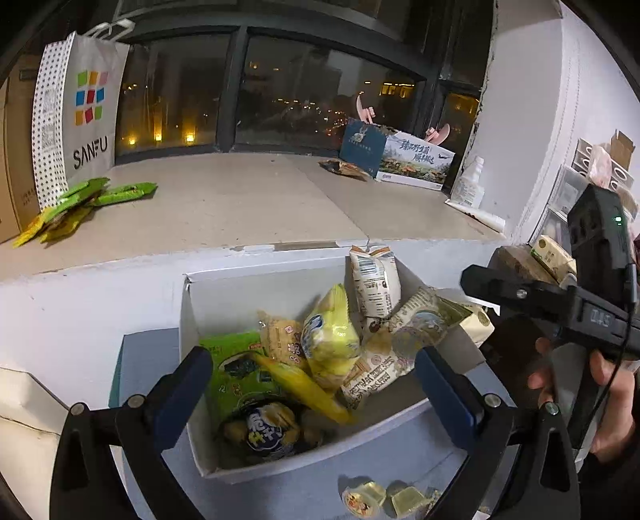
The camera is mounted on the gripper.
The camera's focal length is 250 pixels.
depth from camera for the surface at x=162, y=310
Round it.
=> 11 inches
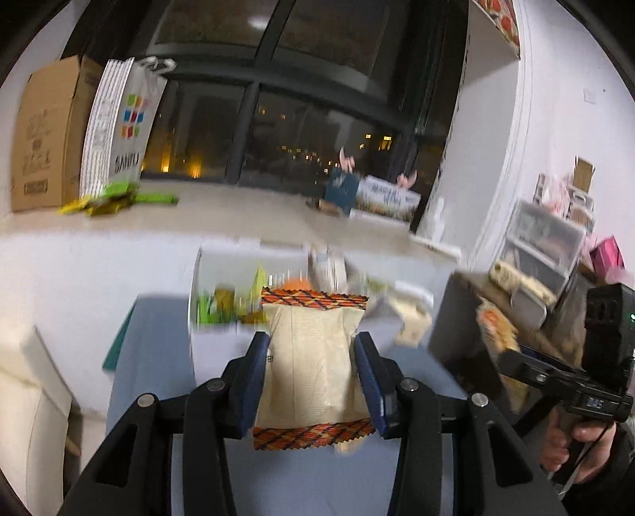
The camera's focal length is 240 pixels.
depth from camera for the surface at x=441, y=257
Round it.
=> 28 inches
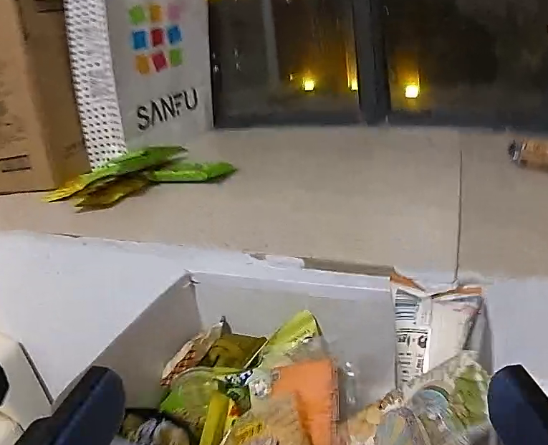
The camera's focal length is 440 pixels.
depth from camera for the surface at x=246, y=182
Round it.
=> 25 inches
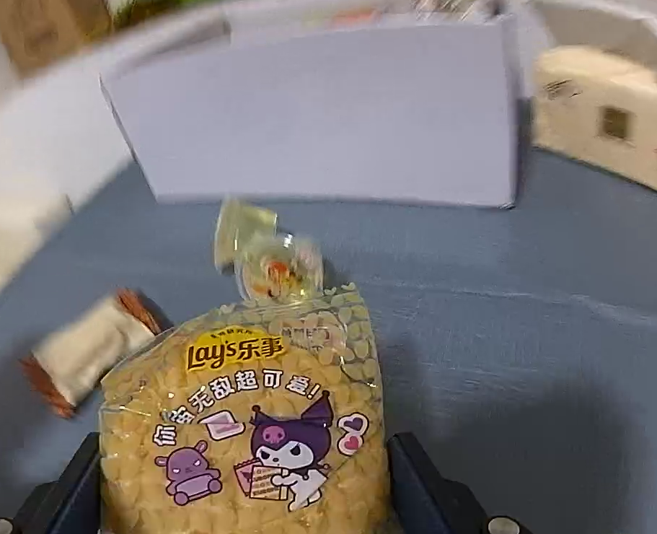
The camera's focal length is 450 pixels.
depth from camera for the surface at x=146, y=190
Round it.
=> 15 inches
